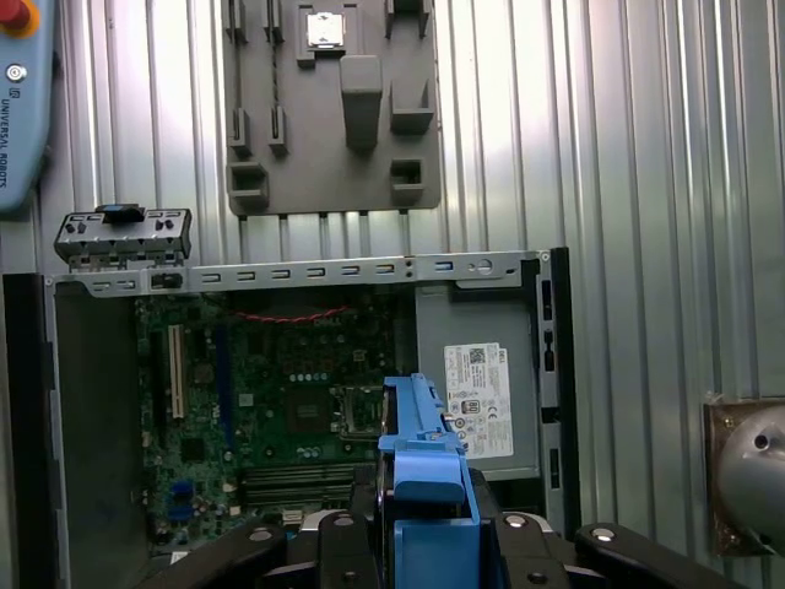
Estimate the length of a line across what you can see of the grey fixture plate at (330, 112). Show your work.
Actual size ≈ 20.1 cm
Opposite edges: (225, 108), (436, 102)
Apparent size = √((436 - 225)² + (108 - 102)²) = 211 px
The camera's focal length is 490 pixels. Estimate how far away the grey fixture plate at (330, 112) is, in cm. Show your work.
Depth = focal length · actual size / apparent size = 490 · 20.1 / 211 = 46.7 cm
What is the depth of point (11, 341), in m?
0.297
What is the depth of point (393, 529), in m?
0.117
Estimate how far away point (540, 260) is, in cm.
32.0
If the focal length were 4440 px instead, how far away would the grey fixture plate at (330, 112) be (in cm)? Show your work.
Depth = focal length · actual size / apparent size = 4440 · 20.1 / 211 = 423.0 cm
